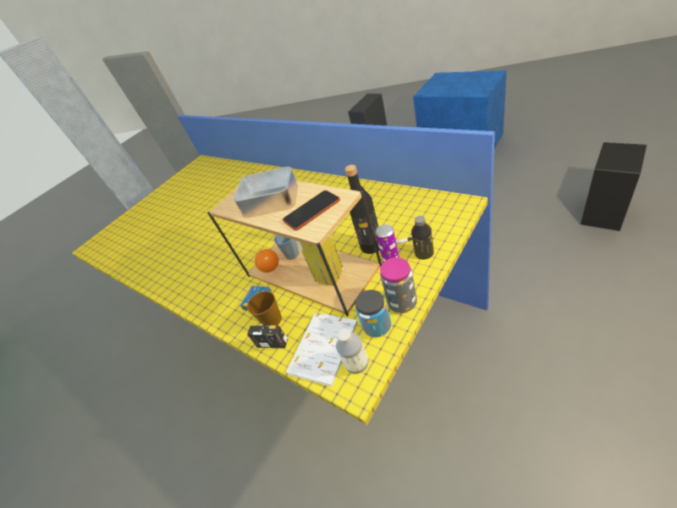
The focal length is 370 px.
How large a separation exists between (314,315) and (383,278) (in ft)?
0.822

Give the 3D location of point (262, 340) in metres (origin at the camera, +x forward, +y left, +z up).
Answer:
(1.000, 0.206, -0.236)

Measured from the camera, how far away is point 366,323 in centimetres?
91.8

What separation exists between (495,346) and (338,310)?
84.1cm

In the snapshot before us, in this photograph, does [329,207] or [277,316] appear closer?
[329,207]

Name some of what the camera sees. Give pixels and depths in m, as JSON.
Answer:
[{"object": "phone", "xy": [310, 210], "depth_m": 0.928}, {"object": "jar", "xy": [399, 284], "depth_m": 0.906}, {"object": "bottle", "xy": [422, 239], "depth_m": 1.049}]

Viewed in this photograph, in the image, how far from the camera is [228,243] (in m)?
1.147

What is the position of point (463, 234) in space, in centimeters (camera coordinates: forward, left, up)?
(113.8, -38.7, 5.9)

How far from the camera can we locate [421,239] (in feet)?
3.444

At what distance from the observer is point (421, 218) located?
103.7cm

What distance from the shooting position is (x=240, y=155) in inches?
73.71

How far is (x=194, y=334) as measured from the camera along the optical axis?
2.009 m

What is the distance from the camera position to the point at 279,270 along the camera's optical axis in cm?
122.0

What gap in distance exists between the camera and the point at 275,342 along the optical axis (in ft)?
3.263

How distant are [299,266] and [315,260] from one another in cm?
17.6

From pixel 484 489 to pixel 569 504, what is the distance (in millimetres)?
242

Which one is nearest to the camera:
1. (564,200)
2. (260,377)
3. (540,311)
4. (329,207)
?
(329,207)

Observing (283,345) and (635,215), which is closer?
(283,345)
